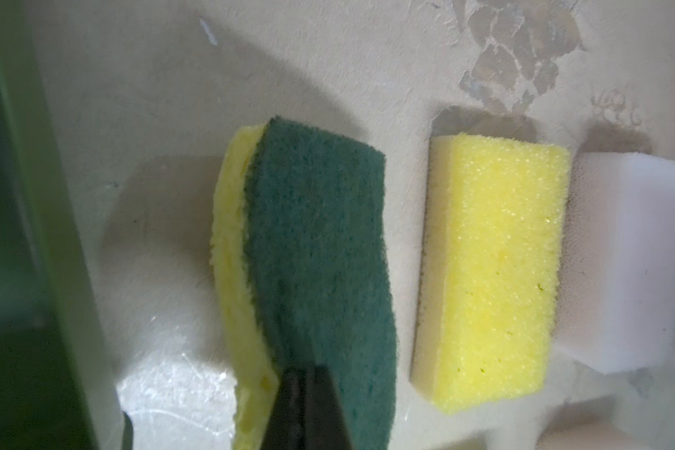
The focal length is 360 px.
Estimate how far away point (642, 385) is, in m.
0.26
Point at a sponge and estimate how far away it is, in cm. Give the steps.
Pixel: (497, 182)
Endpoints: (476, 404), (501, 138)
Apparent size = √((501 − 476)² + (404 − 138)²) = 267 px
True size ≈ 11.3 cm
Distance = focal length × true size / apparent size = 360 × 11.3 / 267 = 15.2 cm
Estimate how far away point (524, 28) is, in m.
0.18
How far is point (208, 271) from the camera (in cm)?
13.2
